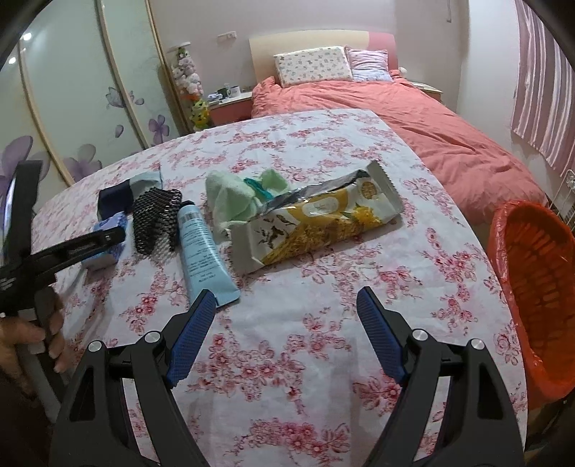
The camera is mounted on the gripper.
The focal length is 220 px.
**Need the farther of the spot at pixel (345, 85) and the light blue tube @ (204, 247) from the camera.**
The spot at pixel (345, 85).

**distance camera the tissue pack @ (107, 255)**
~0.178 m.

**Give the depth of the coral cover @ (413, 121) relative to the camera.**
~0.939 m.

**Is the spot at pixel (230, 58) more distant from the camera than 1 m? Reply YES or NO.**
YES.

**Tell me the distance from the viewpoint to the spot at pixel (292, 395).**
~0.105 m.

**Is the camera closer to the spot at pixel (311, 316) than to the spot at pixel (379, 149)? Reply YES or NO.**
YES.

